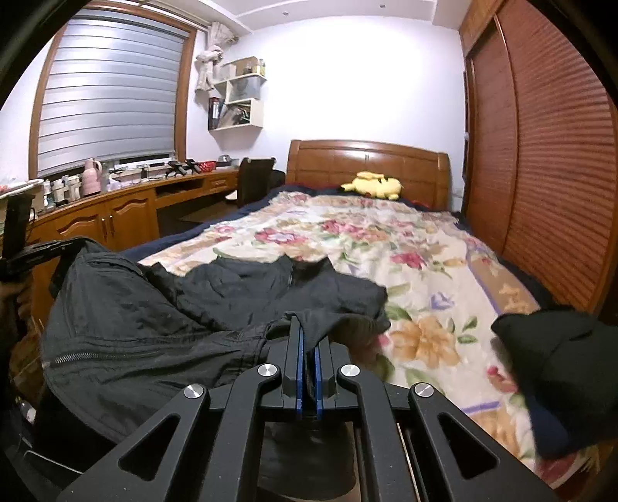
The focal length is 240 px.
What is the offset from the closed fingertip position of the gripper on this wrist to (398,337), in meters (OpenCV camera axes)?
(0.168, 0.101, 0.282)

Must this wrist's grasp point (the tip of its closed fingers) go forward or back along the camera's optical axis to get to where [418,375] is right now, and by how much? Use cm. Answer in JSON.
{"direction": "forward", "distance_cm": 18.7}

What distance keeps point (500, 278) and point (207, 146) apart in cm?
259.2

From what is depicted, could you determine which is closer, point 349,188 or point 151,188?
point 151,188

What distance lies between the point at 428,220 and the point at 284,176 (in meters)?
1.388

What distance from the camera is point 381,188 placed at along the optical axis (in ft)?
5.591

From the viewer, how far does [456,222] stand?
1303 mm

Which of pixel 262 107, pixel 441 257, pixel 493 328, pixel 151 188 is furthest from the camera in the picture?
pixel 262 107

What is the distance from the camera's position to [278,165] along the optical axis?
221.1 centimetres

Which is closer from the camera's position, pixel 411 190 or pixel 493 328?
pixel 493 328

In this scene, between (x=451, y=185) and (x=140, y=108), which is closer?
(x=140, y=108)

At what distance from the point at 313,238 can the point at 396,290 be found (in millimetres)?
469

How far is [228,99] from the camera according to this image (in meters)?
1.873

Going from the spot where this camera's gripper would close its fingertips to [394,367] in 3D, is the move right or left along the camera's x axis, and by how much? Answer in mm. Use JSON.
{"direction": "right", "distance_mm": 134}

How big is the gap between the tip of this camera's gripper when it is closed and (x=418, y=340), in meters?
0.360

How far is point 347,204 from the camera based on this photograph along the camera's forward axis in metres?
1.635

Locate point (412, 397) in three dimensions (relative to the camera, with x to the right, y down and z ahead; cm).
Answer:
(3.3, 4.3, 6.2)

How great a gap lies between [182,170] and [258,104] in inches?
39.54

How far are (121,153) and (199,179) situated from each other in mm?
728

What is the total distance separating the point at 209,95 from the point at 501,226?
2680 mm

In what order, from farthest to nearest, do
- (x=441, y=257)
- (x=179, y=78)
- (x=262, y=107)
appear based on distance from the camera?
(x=262, y=107), (x=179, y=78), (x=441, y=257)

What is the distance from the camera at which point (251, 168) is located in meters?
1.533

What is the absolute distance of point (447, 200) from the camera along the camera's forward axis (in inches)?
68.99

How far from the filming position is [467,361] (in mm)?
333

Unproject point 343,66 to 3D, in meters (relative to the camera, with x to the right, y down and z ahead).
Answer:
(0.334, -1.834, 1.644)

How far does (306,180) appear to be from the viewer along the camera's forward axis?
205.4 centimetres

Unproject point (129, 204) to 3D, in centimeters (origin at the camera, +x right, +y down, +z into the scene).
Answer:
(-105.6, -35.4, 110.2)
